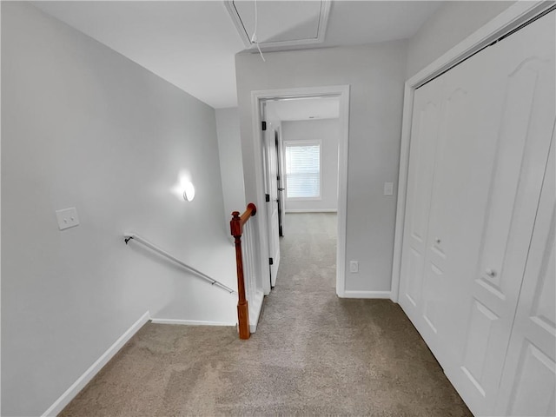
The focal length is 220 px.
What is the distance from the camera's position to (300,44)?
1686mm

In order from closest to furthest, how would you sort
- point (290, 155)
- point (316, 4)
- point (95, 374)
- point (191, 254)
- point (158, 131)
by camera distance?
point (316, 4), point (95, 374), point (158, 131), point (191, 254), point (290, 155)

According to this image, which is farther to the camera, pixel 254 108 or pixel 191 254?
pixel 191 254

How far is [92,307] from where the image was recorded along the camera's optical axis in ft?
4.93

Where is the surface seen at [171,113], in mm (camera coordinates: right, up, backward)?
(-1212, 1083, -2518)

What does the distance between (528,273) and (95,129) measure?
8.12 feet

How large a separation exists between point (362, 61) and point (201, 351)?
8.39 ft

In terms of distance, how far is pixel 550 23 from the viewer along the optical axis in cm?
77

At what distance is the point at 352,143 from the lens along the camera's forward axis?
1.88 m

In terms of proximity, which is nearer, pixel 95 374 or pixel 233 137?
pixel 95 374

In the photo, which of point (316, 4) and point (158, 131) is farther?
point (158, 131)

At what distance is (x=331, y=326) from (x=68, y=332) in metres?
1.82

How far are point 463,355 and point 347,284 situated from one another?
102 cm

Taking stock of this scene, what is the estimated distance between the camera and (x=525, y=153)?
2.86 feet

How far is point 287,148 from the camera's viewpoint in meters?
5.59

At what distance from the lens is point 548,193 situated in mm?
787

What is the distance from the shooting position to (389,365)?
58.7 inches

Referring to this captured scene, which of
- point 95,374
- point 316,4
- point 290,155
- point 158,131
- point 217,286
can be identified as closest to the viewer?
point 316,4

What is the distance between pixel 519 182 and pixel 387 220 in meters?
1.13

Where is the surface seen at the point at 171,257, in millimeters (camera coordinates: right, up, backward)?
(-1146, -529, -2381)

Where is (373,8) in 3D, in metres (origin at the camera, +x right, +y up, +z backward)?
(0.57, 1.18, -1.30)

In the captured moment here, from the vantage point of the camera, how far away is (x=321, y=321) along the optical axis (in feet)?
6.33

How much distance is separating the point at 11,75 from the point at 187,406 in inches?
77.7
